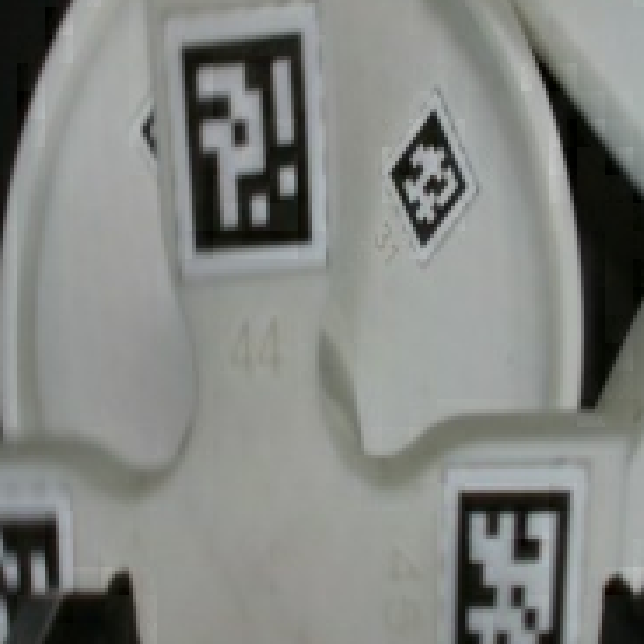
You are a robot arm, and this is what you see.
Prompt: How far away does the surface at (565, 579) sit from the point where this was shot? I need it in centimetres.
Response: 9.9 cm

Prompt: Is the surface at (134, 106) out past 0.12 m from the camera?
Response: yes

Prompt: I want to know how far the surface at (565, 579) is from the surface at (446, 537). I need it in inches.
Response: 0.9 in

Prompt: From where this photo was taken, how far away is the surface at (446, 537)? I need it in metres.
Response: 0.098 m

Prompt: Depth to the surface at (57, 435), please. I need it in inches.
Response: 8.2 in

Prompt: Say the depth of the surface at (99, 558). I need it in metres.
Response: 0.098 m

